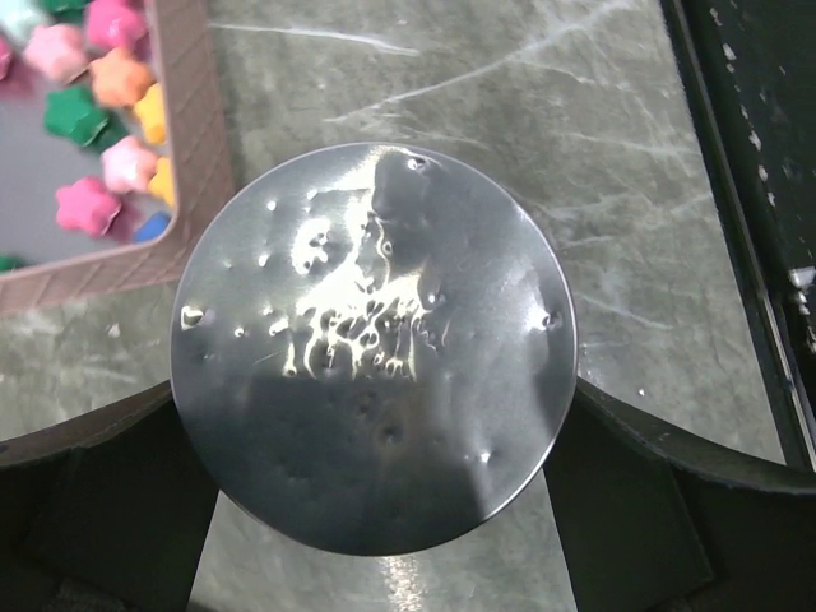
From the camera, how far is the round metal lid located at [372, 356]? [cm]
About 9.5 centimetres
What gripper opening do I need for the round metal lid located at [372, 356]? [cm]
About 8.0 centimetres
